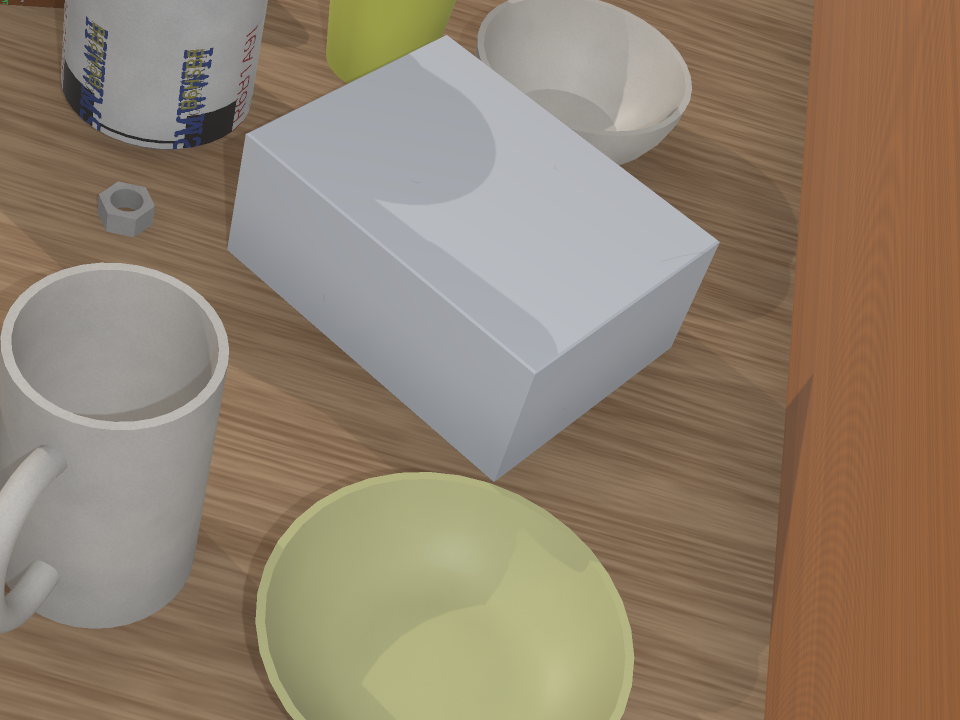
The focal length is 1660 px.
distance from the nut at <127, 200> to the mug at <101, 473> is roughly 213 millimeters
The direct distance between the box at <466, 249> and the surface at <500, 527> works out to 103 millimeters.
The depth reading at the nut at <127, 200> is 664 millimeters.
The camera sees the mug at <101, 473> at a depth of 477 millimeters.
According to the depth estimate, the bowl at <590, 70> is 776 millimeters from the camera.
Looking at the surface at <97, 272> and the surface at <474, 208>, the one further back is the surface at <474, 208>.
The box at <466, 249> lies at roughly 603 millimeters from the camera.
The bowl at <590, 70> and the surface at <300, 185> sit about 215 millimeters from each other.
